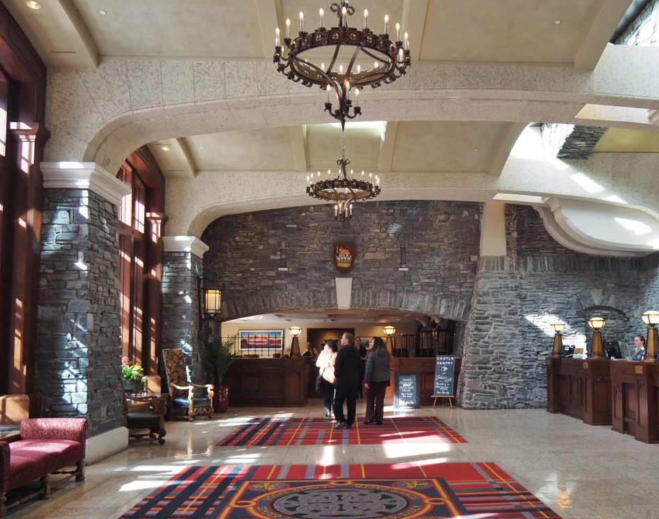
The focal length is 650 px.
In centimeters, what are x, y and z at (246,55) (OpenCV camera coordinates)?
(-93, -228, 722)

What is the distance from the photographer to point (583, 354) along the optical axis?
39.5ft

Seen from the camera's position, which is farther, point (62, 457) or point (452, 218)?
point (452, 218)

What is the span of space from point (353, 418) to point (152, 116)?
5.20 m

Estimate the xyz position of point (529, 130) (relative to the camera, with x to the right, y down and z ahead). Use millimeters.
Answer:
(3770, -2424, 12157)

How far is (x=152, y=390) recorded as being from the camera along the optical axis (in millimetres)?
10678

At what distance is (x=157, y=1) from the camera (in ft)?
21.0

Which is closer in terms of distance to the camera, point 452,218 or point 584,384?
point 584,384

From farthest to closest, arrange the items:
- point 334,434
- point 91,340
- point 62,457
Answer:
point 334,434
point 91,340
point 62,457

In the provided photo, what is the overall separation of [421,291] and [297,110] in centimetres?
669

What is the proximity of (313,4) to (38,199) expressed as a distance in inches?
140

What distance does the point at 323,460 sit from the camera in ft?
22.8

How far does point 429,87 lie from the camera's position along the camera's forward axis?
23.8ft

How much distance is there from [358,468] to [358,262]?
730 centimetres

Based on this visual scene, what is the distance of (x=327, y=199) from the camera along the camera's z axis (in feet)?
30.1

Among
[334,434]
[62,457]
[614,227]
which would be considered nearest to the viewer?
[62,457]

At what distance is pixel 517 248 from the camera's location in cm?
1345

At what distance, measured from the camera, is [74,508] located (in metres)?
5.01

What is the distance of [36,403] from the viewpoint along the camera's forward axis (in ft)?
21.7

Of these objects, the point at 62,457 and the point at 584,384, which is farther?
the point at 584,384

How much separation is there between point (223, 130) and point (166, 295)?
433 centimetres

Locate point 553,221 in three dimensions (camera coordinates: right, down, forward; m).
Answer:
(4.37, -0.74, 12.61)

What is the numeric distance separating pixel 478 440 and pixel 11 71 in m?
7.01
